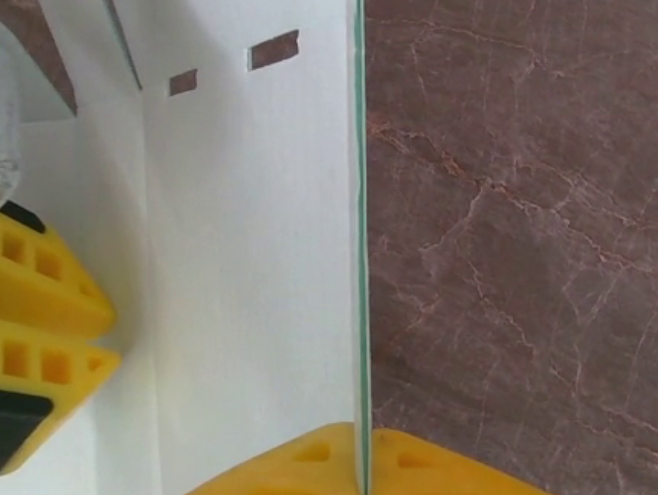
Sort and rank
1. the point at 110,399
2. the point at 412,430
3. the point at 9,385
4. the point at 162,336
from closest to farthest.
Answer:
1. the point at 9,385
2. the point at 162,336
3. the point at 110,399
4. the point at 412,430

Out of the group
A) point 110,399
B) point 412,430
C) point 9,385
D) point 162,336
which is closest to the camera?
point 9,385

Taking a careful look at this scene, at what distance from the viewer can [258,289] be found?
0.14 metres

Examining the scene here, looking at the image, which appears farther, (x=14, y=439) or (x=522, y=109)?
(x=522, y=109)

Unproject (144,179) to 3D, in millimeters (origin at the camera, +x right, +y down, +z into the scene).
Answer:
(-56, -21, 185)

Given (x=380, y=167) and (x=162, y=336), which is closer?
(x=162, y=336)

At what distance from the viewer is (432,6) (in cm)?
26.5

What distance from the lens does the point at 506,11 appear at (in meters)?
0.26

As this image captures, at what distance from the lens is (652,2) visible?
0.26 metres

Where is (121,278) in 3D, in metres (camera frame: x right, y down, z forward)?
(-0.066, 0.010, 0.196)

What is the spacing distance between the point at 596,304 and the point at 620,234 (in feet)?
0.11

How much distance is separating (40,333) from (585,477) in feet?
0.71

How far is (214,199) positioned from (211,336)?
1.43 inches

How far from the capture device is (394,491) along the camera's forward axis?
0.07 meters

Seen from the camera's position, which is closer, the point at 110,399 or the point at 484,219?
the point at 110,399

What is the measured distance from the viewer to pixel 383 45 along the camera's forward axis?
0.869ft

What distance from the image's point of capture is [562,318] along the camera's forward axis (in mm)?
254

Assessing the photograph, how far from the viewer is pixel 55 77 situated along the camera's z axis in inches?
10.53

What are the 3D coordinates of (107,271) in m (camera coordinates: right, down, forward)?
(-0.072, 0.008, 0.202)

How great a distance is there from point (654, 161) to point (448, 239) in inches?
3.96

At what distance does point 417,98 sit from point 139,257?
141mm

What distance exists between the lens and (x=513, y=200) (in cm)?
25.8

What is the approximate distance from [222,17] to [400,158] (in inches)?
5.29
